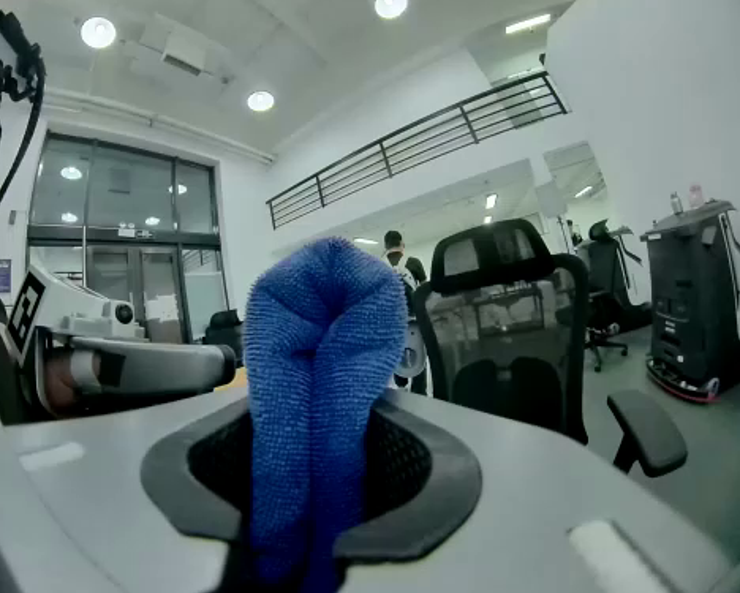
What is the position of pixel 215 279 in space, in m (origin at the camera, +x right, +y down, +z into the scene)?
(-3.095, -0.288, 4.149)

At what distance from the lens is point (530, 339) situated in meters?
0.640

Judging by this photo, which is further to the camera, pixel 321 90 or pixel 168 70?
pixel 321 90

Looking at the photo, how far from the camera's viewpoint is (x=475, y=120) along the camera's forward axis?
3182 millimetres

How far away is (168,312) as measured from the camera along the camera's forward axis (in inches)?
126.08

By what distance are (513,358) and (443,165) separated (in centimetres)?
374.2

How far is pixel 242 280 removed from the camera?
4.409m

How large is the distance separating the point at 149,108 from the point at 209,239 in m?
2.958

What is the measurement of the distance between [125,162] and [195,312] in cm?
324.6

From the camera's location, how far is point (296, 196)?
482.3 centimetres

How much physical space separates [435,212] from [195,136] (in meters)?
5.403

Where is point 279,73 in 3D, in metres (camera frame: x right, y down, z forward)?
(-1.598, -4.411, 3.242)

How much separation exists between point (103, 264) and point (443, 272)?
14.947 feet

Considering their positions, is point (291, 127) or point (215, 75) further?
point (291, 127)

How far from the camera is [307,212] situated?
15.631ft

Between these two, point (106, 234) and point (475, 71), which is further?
point (475, 71)

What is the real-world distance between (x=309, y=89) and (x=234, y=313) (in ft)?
16.385

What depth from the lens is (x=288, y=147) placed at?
4.826 m

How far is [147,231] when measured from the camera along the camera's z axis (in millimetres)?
2871

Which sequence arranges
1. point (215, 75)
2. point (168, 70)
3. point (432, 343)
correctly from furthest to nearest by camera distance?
point (215, 75), point (168, 70), point (432, 343)

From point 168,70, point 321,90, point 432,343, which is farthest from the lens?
point 321,90

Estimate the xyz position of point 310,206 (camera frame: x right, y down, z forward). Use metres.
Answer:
(-1.232, -1.932, 4.726)

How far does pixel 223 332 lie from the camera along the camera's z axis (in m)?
2.150
